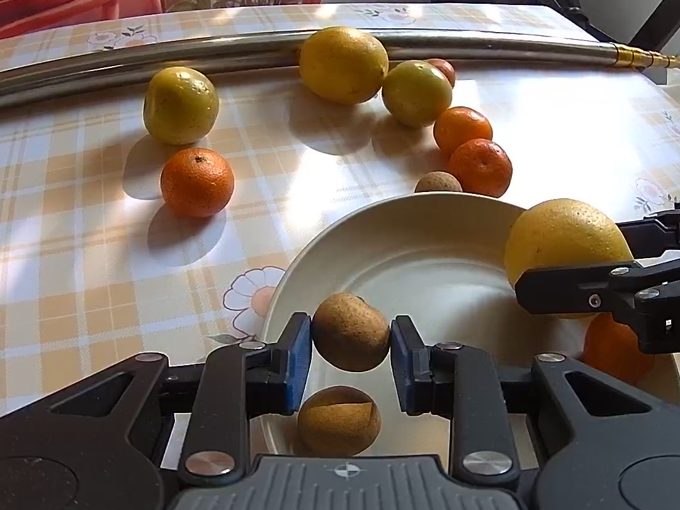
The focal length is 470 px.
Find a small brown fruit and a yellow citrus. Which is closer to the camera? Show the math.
Small brown fruit: at (350, 332), depth ≈ 14.1 cm
Yellow citrus: at (343, 64), depth ≈ 29.8 cm
Depths: 14.1 < 29.8
Closer to the camera: small brown fruit
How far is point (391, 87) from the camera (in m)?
0.30
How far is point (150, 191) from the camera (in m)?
0.24
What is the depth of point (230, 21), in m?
0.41
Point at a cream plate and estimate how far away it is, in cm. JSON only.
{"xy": [420, 241], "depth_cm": 23.6}
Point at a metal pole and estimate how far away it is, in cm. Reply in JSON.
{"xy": [41, 77], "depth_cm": 26.7}
